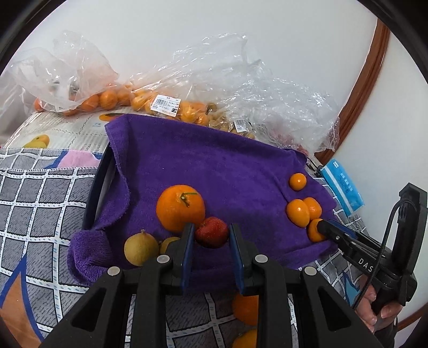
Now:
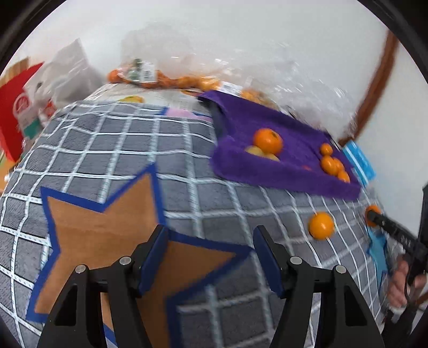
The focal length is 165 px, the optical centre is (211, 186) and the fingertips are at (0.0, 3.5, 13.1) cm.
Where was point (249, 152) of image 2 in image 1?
[126, 251]
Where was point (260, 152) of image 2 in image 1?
[149, 243]
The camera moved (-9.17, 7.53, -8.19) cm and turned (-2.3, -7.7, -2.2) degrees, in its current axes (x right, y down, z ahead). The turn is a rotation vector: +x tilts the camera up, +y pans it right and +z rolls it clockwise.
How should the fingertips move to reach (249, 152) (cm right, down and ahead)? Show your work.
Match in image 1: (126, 251)
Lens distortion: too large to triangulate
Estimated depth ~ 18.8 cm
Right of the camera ~ 4.5 cm
Down from the camera ~ -4.0 cm
Offset = (right, down, depth) - fingertips = (4.5, -4.0, 18.8) - (0.0, 3.5, 13.1) = (4.5, -7.5, 5.7) cm
Between the fingers? no
